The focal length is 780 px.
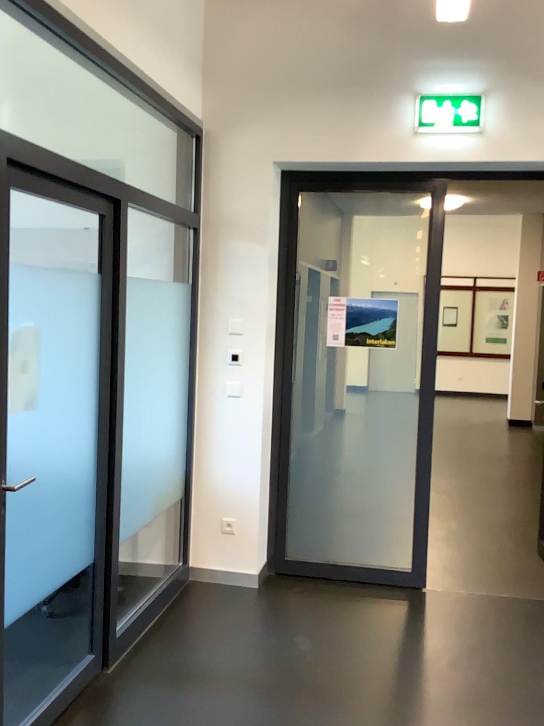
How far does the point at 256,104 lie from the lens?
434 centimetres

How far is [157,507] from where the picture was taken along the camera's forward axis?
14.7 ft

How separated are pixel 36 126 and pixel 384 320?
7.29ft

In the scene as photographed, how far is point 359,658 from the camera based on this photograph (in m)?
3.59

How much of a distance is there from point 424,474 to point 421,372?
2.00 feet

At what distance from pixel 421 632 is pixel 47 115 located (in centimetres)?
336

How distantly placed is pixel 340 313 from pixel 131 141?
61.4 inches

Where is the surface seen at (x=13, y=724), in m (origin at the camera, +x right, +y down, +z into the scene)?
(-0.88, 1.24, 2.71)

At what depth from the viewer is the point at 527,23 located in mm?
4009

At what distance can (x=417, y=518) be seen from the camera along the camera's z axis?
4.55 meters

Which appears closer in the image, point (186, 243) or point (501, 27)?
point (501, 27)

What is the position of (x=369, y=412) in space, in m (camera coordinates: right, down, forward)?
(0.60, 0.30, 4.75)

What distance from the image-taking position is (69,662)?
132 inches

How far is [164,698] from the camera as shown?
10.4 feet

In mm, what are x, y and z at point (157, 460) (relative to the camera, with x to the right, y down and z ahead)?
(-643, 545, 4382)

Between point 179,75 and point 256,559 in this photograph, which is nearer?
point 179,75

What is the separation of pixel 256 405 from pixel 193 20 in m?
2.17

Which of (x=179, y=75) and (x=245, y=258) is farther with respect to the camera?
(x=245, y=258)

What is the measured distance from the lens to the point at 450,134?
411 cm

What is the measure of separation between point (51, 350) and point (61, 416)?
0.37 meters

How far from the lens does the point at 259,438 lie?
442 cm
